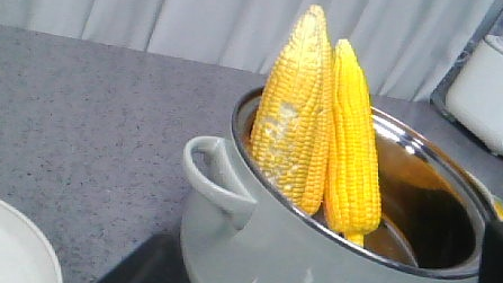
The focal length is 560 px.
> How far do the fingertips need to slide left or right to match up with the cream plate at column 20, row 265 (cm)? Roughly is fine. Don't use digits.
left twenty centimetres
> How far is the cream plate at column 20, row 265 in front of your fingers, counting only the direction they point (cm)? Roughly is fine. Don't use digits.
twenty-one centimetres
